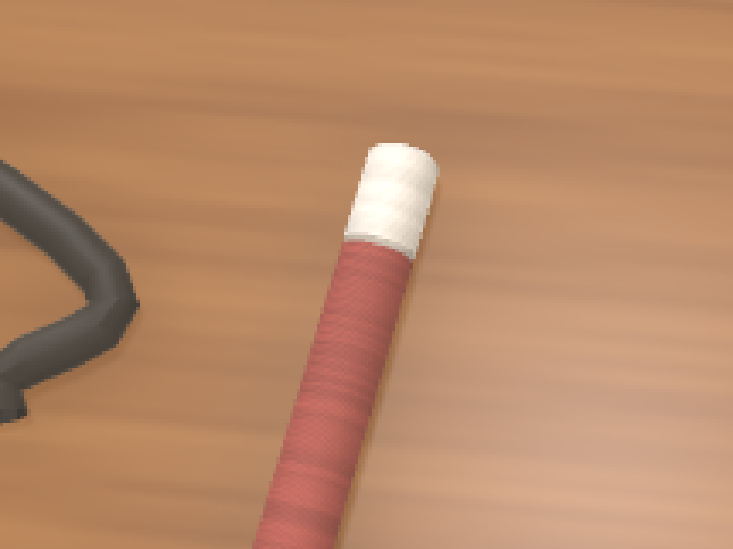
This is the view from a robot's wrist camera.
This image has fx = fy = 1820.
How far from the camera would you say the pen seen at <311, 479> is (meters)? 0.228 meters.
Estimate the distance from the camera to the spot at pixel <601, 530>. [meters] 0.231 meters.
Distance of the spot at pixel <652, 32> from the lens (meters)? 0.251 meters.
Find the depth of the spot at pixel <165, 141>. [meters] 0.256 meters.
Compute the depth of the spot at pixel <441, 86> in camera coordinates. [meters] 0.253 meters.
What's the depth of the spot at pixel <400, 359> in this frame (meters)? 0.242 meters.
